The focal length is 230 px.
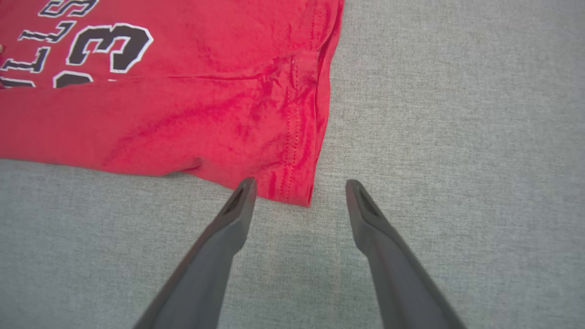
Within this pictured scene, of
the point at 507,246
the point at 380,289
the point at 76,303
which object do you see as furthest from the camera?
the point at 76,303

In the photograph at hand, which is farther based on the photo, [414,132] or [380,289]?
[414,132]

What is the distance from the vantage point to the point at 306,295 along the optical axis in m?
0.133

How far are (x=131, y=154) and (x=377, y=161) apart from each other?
16.4cm

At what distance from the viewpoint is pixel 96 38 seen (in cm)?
18.3

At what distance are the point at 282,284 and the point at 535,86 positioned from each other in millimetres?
217

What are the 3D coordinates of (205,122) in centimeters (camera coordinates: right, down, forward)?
(-5.8, -2.7, 15.0)

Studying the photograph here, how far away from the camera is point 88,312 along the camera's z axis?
14.6cm

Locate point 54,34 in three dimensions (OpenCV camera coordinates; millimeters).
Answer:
(-220, -119, 193)

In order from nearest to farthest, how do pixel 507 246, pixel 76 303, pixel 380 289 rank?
pixel 380 289 < pixel 507 246 < pixel 76 303

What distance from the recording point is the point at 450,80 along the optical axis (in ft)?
0.497

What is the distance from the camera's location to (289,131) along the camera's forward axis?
141 mm

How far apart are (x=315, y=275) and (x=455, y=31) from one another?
19.9 centimetres

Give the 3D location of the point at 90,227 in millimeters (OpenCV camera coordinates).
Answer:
(-143, 46, 154)

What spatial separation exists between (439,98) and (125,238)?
0.765ft

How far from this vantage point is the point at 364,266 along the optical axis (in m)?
0.133

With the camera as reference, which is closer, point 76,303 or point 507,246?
point 507,246

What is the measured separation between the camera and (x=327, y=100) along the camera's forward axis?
0.497ft

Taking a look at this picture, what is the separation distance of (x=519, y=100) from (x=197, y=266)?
0.692 ft

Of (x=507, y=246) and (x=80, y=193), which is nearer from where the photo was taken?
(x=507, y=246)

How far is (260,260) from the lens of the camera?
13.9 centimetres

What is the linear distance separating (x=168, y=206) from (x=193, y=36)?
0.426 feet

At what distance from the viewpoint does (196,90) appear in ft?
0.501
